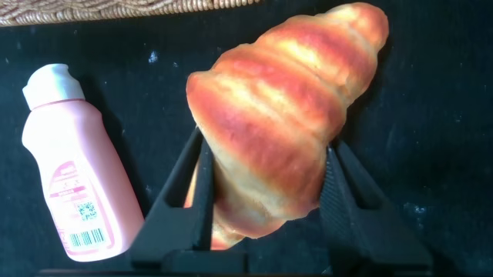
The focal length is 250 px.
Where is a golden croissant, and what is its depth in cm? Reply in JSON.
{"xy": [285, 115], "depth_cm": 9.8}
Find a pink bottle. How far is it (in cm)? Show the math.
Pixel: (73, 185)
Endpoints: (40, 68), (113, 256)
Span in pixels = sqrt((113 - 40)^2 + (256 - 68)^2) = 202 px
True span ≈ 11.3 cm
Depth = focal length * true span / span in pixels = 250 * 11.3 / 202 = 14.0 cm
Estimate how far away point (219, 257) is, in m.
0.063
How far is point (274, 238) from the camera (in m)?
0.145
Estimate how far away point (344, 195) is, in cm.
8.7
